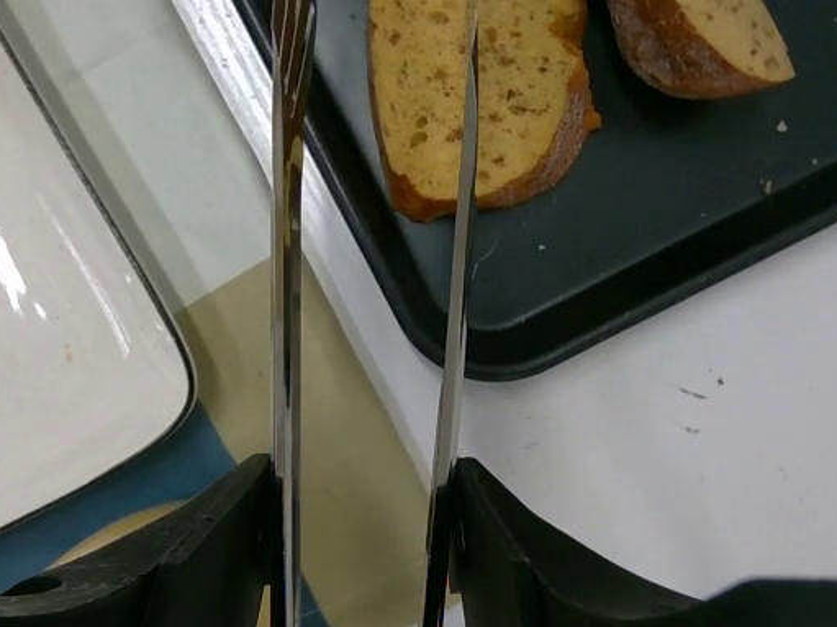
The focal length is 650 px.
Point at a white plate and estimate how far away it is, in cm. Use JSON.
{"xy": [18, 364], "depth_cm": 22.7}
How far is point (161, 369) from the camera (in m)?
0.215
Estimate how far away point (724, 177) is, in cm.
23.2
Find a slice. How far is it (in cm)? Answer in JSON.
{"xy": [688, 48], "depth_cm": 18.5}
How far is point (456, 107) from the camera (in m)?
0.207
